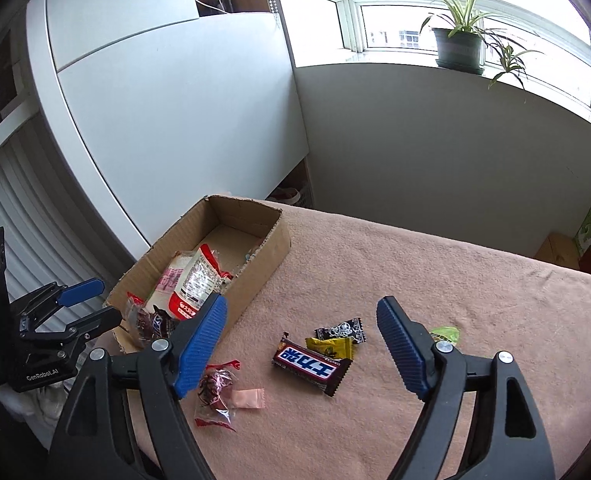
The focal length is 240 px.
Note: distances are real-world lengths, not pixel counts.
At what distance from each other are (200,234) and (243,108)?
334 mm

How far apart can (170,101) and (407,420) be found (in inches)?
22.34

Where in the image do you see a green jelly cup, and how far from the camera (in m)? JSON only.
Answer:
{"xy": [447, 333], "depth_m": 0.193}

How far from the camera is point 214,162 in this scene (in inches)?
18.88

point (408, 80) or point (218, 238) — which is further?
point (408, 80)

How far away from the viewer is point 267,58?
0.502m

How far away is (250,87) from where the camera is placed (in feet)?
1.622

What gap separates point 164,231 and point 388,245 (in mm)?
393

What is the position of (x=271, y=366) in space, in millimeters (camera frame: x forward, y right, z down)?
(225, -26, 134)

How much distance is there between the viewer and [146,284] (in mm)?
310

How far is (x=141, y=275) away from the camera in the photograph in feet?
0.985

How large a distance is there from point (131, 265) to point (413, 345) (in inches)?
22.79

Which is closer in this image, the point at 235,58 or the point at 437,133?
the point at 235,58

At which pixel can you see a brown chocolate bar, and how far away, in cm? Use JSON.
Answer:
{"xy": [312, 363], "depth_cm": 20.4}

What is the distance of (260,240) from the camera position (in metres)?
0.338

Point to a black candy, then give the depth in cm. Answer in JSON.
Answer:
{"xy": [343, 329], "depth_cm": 23.1}

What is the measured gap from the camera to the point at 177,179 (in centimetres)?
40.7

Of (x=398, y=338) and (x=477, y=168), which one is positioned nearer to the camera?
(x=398, y=338)

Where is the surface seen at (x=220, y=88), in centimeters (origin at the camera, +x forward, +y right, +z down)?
(42.3, -16.5, -32.9)

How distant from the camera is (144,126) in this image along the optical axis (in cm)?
31.1

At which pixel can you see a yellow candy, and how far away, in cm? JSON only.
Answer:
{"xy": [332, 348], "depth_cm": 21.6}

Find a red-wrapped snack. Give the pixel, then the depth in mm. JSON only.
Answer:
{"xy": [216, 389], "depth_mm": 186}

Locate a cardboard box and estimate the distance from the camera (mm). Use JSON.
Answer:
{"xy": [275, 246], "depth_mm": 295}
